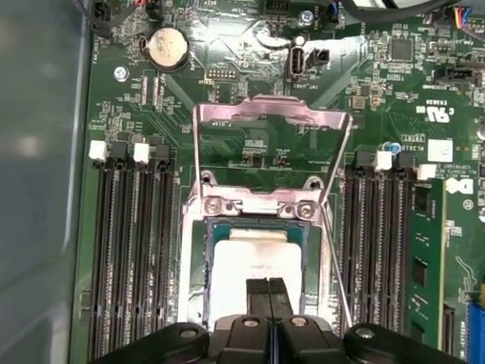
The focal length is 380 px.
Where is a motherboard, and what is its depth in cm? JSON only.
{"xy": [390, 78], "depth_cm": 19.9}
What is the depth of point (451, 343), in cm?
18.6
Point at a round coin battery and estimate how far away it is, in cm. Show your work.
Pixel: (169, 49)
Edge pixels: (156, 30), (179, 67)
Span in pixels = sqrt((179 - 156)^2 + (67 - 30)^2) = 44 px
Physical span ≈ 2.2 cm
Depth = focal length * physical span / span in pixels = 380 * 2.2 / 44 = 19.0 cm
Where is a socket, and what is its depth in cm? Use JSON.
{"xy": [197, 210], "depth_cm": 19.0}
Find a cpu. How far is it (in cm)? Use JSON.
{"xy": [239, 267], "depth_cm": 18.3}
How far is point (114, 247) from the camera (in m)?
0.19
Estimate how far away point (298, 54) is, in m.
0.18
